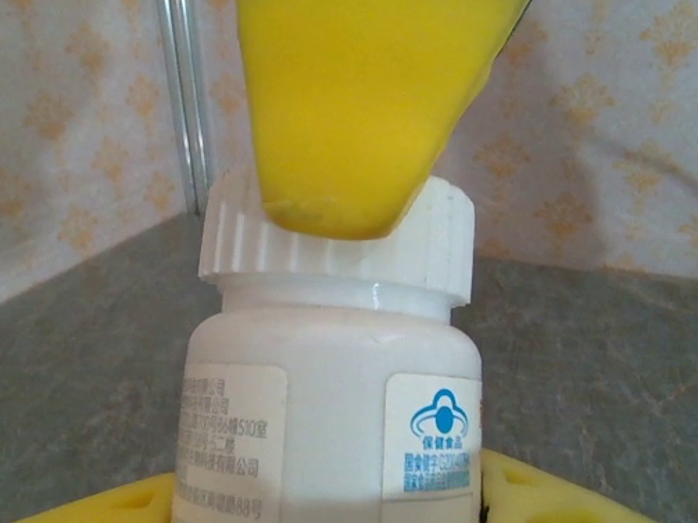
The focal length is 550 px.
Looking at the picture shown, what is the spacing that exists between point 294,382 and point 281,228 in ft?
0.061

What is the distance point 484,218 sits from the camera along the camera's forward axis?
2.155ft

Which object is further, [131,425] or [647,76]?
[647,76]

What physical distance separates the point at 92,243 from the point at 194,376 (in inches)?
24.77

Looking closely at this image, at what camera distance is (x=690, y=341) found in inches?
17.83

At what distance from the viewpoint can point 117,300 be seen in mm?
522

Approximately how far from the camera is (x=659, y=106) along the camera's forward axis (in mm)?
554

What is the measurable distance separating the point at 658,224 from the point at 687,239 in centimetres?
3.2

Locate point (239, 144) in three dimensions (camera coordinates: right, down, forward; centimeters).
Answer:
(-15.0, -15.8, 74.3)

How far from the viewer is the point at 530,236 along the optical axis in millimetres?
645

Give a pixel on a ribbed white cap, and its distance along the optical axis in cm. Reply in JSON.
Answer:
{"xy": [432, 246], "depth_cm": 7.1}

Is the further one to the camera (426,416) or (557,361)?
(557,361)

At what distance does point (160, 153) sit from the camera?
718mm

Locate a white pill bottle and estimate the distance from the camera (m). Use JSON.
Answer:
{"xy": [330, 450], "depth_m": 0.059}

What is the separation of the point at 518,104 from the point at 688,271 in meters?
0.254

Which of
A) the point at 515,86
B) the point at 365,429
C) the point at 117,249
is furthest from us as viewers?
the point at 117,249

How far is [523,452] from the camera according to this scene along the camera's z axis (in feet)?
1.105

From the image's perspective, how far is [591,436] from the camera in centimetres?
35.1

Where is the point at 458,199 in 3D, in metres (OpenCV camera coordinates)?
(0.015, -0.008, 0.075)
